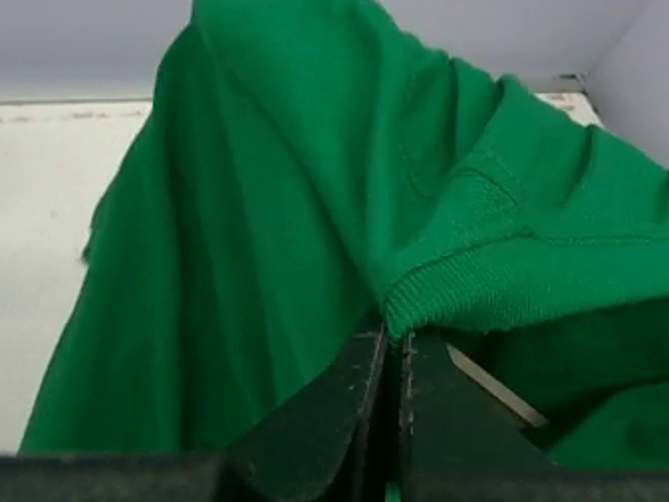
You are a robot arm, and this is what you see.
Measured from the camera, the farther of the point at 46,322 and the point at 618,320 is the point at 46,322.
Measured from the camera, the point at 604,106 is 101 cm away.
From the viewpoint, the point at 2,102 is farther than the point at 20,423 by approximately 14 cm.
The point at 46,254 is at a depth of 63 cm.
Judging by eye, the point at 70,304 is 61 cm from the camera.
Measured point to point, the point at 2,102 and the point at 604,106 are 72 cm apart.
